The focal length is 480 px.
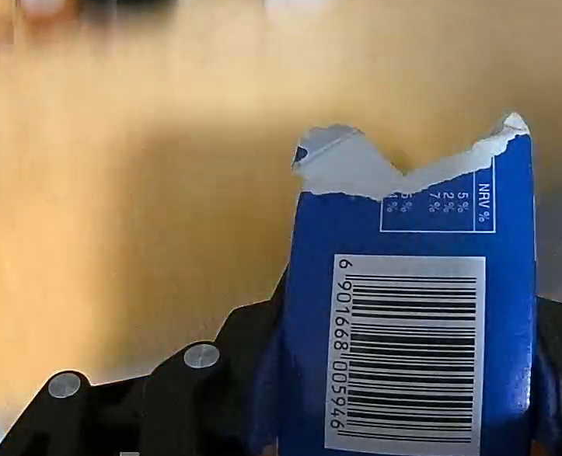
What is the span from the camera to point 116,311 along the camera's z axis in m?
0.17

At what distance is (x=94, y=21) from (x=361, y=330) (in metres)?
0.26

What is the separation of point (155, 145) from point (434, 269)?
0.427ft

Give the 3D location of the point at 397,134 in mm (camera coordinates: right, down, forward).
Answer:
(45, -36, 179)

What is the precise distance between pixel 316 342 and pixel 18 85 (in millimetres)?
226

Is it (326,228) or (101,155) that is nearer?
(326,228)

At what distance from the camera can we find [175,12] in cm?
26.3

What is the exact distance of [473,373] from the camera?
8.1 cm

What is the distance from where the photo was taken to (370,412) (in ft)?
0.29

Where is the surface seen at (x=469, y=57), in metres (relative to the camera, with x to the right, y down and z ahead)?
(0.087, -0.080, 0.202)

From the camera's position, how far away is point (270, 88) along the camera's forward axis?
0.20 meters

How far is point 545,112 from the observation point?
0.18m

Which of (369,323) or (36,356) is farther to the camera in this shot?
(36,356)

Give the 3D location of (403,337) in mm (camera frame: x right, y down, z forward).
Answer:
(23, 21, 88)

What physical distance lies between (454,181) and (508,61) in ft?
0.48

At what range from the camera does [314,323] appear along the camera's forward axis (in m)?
0.10

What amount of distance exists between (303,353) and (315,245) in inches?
0.89

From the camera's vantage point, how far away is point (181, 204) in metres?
0.17

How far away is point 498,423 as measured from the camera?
76 millimetres

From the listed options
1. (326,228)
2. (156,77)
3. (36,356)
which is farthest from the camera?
(156,77)

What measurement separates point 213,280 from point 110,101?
0.322 ft

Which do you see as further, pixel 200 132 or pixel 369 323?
pixel 200 132

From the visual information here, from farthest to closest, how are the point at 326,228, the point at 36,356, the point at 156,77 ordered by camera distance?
the point at 156,77 → the point at 36,356 → the point at 326,228
